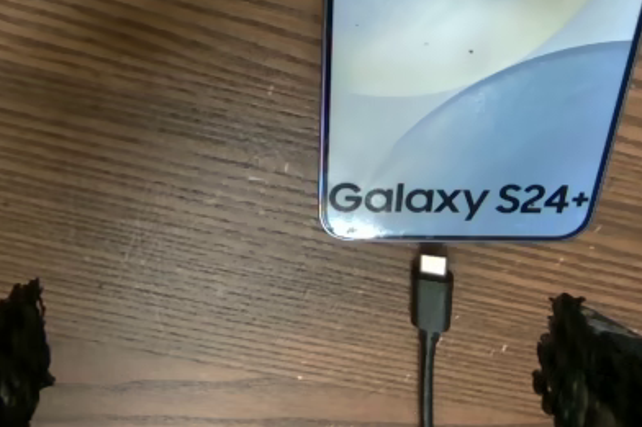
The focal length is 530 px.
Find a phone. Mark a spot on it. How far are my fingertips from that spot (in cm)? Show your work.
Where the fingertips would meet: pixel (297, 328), depth ≈ 9.5 cm
Phone: pixel (497, 25), depth ≈ 12.5 cm
Forward = object depth − fingertip depth = 12.5 − 9.5 = 3.0 cm
Right of the fingertips ≈ 4.7 cm
Down from the fingertips ≈ -6.1 cm
Straight-line distance = √(forward² + right² + down²) = √(3.0² + 4.7² + (-6.1)²) = 8.3 cm
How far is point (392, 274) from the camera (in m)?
0.164
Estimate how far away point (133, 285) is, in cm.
16.4
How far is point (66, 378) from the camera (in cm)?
18.0
